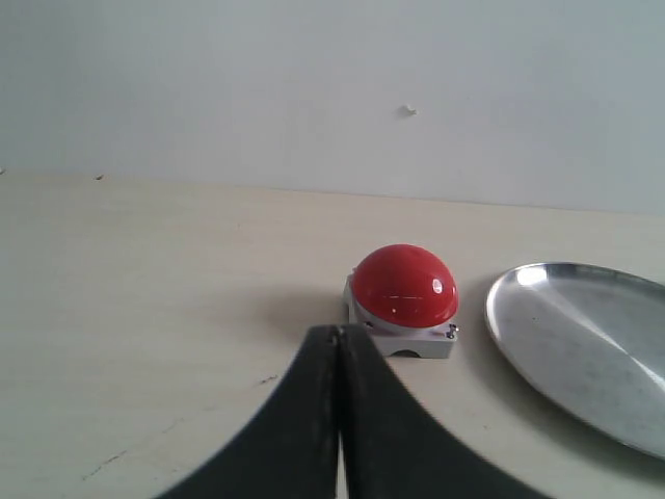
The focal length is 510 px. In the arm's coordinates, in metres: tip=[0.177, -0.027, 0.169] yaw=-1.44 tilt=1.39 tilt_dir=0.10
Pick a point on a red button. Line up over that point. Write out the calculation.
Red button: at (404, 296)
Spot straight below the gripper: below the image
Offset right in the image ≈ 0.076 m
Offset up in the image ≈ 0.221 m
Image right, in the arm's axes = (cos(yaw), sin(yaw)) = (cos(-1.44), sin(-1.44)) = (0.130, -0.991)
Image up, in the arm's axes = (-sin(yaw), cos(yaw)) = (0.991, 0.130)
Move = offset right × image right + offset up × image up = 0.076 × (0.130, -0.991) + 0.221 × (0.991, 0.130) = (0.229, -0.047) m
New position = tip + move = (0.177, -0.027) + (0.229, -0.047) = (0.406, -0.074) m
Distance to move = √(0.229² + (-0.047)²) = 0.234 m
Lined up before the move (within 0.02 m)? 0.234 ≥ 0.02, so no
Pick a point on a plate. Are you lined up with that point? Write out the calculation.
Plate: at (582, 348)
Spot straight below the gripper: below the image
Offset right in the image ≈ 0.244 m
Offset up in the image ≈ 0.239 m
Image right, in the arm's axes = (cos(yaw), sin(yaw)) = (cos(-1.44), sin(-1.44)) = (0.130, -0.991)
Image up, in the arm's axes = (-sin(yaw), cos(yaw)) = (0.991, 0.130)
Move = offset right × image right + offset up × image up = 0.244 × (0.130, -0.991) + 0.239 × (0.991, 0.130) = (0.269, -0.211) m
New position = tip + move = (0.177, -0.027) + (0.269, -0.211) = (0.446, -0.238) m
Distance to move = √(0.269² + (-0.211)²) = 0.342 m
Lined up (within 0.02 m)? 0.342 ≥ 0.02, so no
